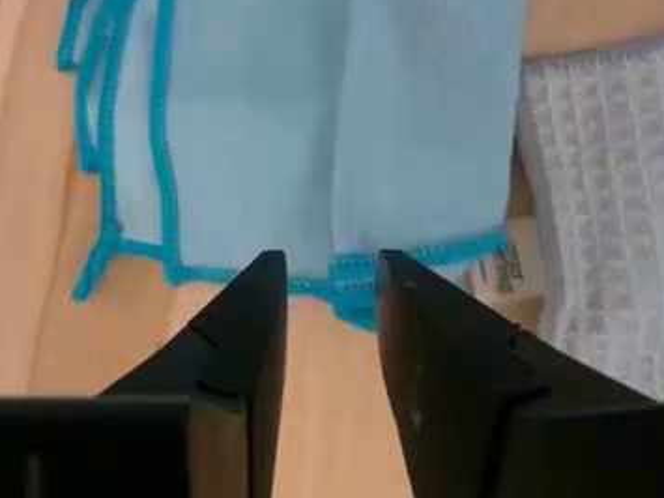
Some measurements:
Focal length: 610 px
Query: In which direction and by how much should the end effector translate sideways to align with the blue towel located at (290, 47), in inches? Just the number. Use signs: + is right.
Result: -0.2
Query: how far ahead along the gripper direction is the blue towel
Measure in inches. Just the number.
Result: 3.9
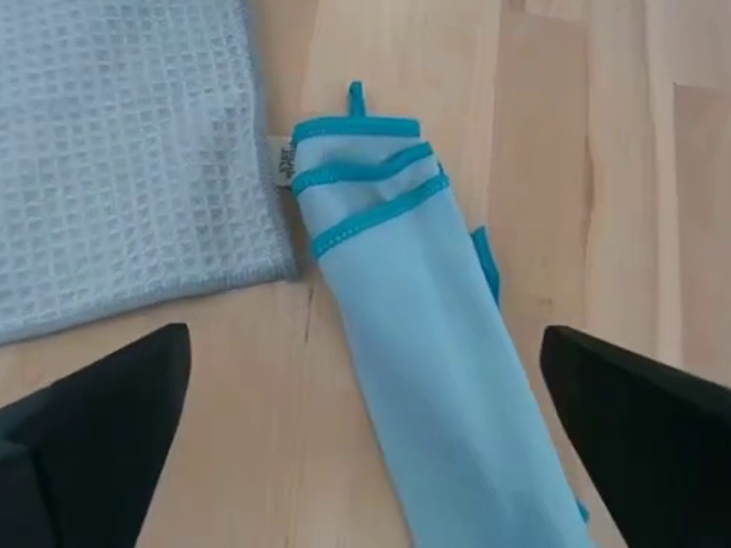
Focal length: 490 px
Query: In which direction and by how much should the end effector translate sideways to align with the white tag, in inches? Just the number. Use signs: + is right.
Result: -1.1
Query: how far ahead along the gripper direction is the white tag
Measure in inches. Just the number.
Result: 5.3
